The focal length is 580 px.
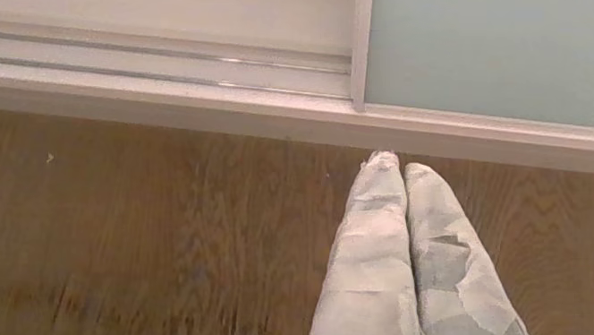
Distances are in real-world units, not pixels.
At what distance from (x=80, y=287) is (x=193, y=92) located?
0.959 ft

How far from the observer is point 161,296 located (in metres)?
0.738

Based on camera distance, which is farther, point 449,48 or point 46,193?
point 46,193

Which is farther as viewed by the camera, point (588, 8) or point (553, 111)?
point (553, 111)

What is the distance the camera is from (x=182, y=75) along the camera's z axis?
0.810 metres

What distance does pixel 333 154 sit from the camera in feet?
2.704

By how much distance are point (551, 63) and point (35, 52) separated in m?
0.676

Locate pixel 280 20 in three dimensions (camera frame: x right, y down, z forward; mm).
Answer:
(-21, -208, 842)

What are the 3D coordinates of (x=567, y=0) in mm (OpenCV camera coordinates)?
(266, -164, 554)

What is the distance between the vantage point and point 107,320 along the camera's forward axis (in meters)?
0.726

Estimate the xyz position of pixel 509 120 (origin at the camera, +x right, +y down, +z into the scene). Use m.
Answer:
(0.280, -0.062, 0.740)

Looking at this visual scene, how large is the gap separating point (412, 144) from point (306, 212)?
177 millimetres

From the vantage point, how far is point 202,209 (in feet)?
2.599

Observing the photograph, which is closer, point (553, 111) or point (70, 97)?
point (553, 111)

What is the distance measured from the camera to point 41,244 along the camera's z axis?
0.777 m

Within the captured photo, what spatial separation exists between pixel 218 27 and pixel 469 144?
38.8cm

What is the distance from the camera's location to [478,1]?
0.573 m

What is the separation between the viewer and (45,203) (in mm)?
804

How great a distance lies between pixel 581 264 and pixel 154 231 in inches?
22.49

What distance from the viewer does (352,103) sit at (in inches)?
30.62

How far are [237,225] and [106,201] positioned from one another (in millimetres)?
182

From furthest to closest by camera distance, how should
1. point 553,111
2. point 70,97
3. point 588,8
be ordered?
point 70,97 → point 553,111 → point 588,8

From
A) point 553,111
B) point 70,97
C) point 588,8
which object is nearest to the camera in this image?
point 588,8
